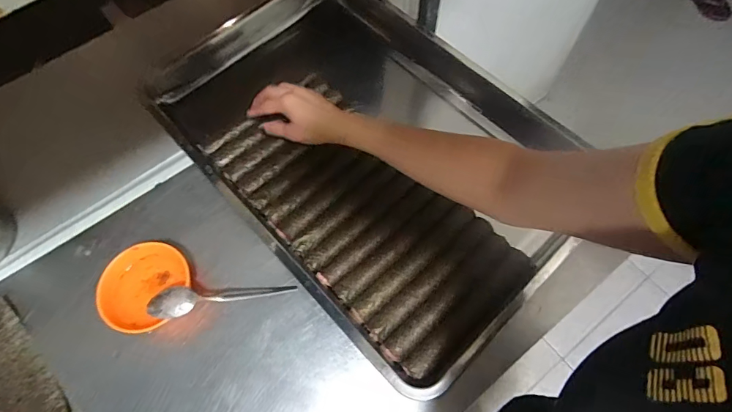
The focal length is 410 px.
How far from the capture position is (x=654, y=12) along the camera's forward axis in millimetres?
1639

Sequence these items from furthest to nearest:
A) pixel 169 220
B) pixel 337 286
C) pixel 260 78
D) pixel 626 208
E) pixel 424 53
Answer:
pixel 260 78 → pixel 424 53 → pixel 169 220 → pixel 337 286 → pixel 626 208

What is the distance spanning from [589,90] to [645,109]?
1.047 ft

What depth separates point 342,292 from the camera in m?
0.503

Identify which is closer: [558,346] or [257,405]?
[558,346]

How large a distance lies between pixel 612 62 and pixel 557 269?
5.179 ft

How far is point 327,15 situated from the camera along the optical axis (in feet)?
2.385

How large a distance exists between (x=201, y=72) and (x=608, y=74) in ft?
5.421

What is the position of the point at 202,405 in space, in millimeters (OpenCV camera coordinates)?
(-189, 231, 480)

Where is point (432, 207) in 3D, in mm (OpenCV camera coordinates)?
(87, 2, 536)

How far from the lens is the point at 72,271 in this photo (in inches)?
21.54

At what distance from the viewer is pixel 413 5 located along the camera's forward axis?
68.2cm

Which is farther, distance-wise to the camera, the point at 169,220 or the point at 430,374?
the point at 169,220

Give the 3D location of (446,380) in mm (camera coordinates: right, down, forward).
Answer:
(85, 184, 438)

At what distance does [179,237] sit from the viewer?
570 millimetres

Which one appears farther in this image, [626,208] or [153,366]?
[153,366]

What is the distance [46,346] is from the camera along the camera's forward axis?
1.668 feet

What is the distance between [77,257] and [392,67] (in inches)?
21.24

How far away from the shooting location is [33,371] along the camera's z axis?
1.633 ft

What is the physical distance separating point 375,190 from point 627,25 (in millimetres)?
1699

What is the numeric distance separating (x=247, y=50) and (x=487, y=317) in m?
0.583

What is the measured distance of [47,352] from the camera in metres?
0.506

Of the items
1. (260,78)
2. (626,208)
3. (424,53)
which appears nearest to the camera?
(626,208)
